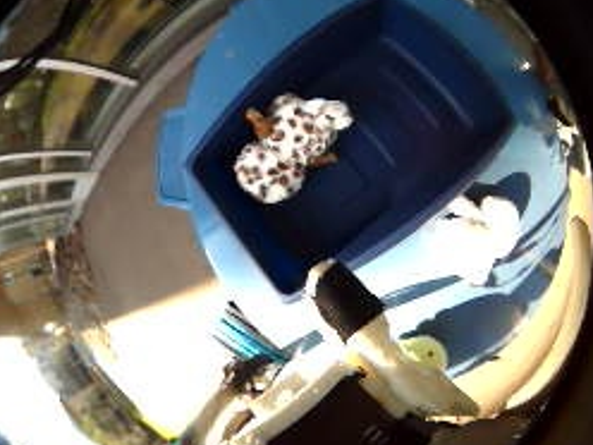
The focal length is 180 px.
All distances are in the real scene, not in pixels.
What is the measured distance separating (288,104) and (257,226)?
0.168 metres

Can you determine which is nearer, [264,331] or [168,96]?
[264,331]

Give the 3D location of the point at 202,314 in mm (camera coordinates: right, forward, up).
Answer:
(-832, 1402, -851)

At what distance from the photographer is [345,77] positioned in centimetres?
23.2

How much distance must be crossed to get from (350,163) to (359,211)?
70 mm

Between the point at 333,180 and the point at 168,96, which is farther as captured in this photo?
the point at 168,96

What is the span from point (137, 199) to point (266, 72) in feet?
6.272

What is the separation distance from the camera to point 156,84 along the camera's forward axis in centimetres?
102.1

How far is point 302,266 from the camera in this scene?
0.283 metres

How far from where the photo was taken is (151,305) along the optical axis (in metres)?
1.596

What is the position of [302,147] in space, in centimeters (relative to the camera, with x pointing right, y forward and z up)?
(0.9, 20.3, 8.6)

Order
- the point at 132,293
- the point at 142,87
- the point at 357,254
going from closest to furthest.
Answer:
the point at 357,254
the point at 142,87
the point at 132,293

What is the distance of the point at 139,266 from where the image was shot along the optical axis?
152.2 cm

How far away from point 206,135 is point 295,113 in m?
0.114

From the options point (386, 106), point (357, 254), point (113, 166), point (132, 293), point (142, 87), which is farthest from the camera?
point (132, 293)

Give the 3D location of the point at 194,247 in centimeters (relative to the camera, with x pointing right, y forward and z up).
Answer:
(-78.9, 128.1, -20.0)

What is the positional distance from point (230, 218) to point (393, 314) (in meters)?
0.319

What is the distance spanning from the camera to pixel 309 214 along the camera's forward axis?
0.280 m

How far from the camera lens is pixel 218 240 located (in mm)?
340

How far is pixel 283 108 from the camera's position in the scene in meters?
0.183

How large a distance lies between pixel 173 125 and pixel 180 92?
776 millimetres

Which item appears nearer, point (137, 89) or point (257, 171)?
point (257, 171)

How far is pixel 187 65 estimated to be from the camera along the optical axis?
40.04 inches
